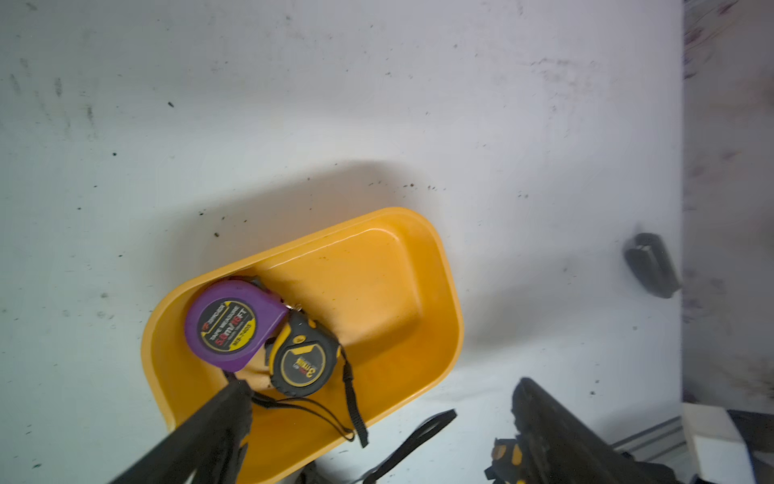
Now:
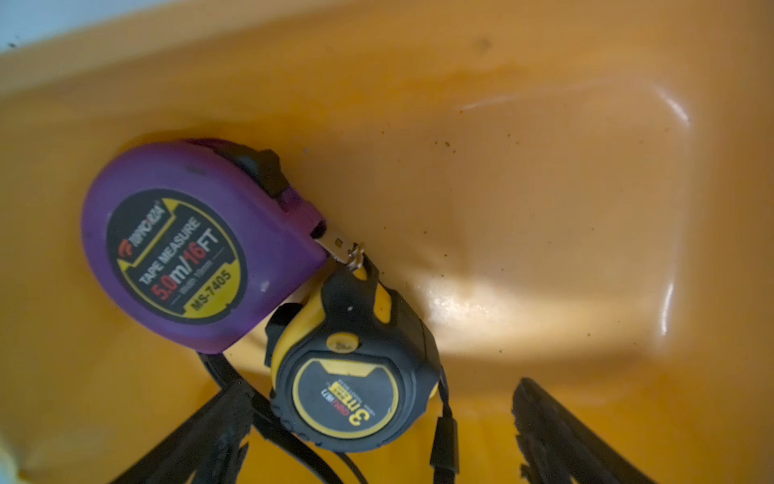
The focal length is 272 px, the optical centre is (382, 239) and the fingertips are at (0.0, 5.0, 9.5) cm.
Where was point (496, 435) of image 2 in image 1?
[372, 373]
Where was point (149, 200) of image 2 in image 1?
[218, 303]
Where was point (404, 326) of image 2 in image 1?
[321, 329]
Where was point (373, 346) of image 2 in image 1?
[311, 337]
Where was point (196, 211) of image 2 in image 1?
[238, 303]
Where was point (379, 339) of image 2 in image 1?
[313, 333]
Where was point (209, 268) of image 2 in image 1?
[242, 324]
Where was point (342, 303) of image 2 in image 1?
[297, 322]
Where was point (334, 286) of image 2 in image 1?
[293, 317]
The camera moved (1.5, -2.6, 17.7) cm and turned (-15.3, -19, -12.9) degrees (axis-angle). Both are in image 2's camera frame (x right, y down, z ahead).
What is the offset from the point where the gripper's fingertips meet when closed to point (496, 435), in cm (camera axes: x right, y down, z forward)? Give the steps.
Match in image 1: (372, 373)
Lens distortion: small
Corrected for the turn = (372, 373) rotated by (15.3, 19, 12.9) degrees = (440, 299)
Shift in y = 299 - 435 = -136 px
Pixels from centre = 299 - 239 = 60 px
Depth = (focal length · move down - pixels from centre · move ahead) / shift = (272 · (-2.6) - 60 · 17.7) / (-136) = (-707.2 - 1062) / (-136) = -1769.2 / (-136) = 13.0 cm
Right of the camera ≈ 5.5 cm
Down from the camera ≈ 8.8 cm
From the fingertips = (right, down, depth) - fingertips = (5.5, 8.8, 13.0) - (0.0, 5.0, 9.5) = (5.5, 3.8, 3.5) cm
Would the fingertips close on that exact spot? no
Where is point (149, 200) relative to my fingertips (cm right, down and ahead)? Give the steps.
Match in image 1: (218, 303)
Lens distortion: small
Corrected for the turn = (218, 303) rotated by (15.3, 19, 12.9) degrees = (324, 202)
Shift in x = 324 - 149 = 175 px
Pixels from centre = 324 - 382 = -58 px
Depth = (focal length · move right - pixels from centre · move ahead) / shift = (272 · 1.5 - (-58) · 17.7) / 175 = (408 - (-1026.6)) / 175 = 1434.6 / 175 = 8.2 cm
Right of the camera = (x - centre x) · depth / focal length = (149 - 382) · 8.2 / 272 = -7.0 cm
Down from the camera = (y - centre y) · depth / focal length = (200 - 239) · 8.2 / 272 = -1.2 cm
From the fingertips = (right, down, depth) - fingertips = (-7.0, -1.2, 8.2) - (0.0, 5.0, 9.5) = (-7.0, -6.2, -1.3) cm
Would the fingertips close on that exact spot? no
